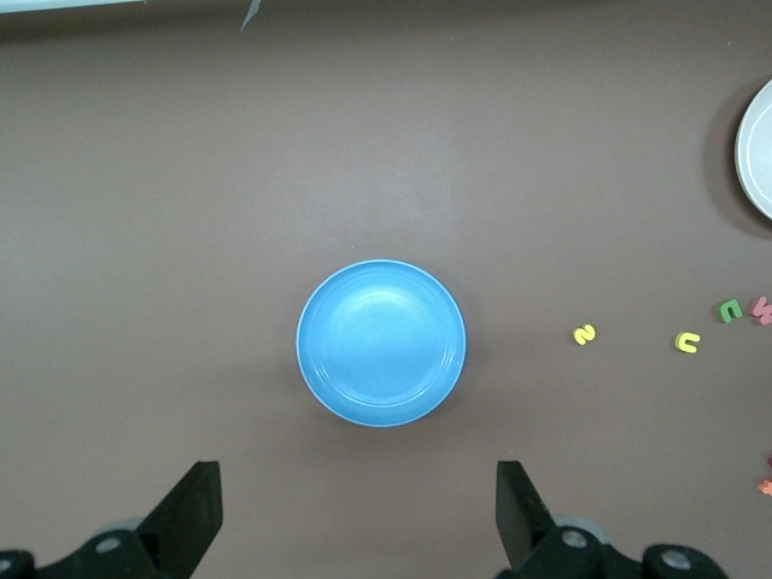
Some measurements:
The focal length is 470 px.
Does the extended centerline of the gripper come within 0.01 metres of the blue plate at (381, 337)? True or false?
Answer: False
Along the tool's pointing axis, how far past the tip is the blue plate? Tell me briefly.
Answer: The blue plate is 0.398 metres ahead.
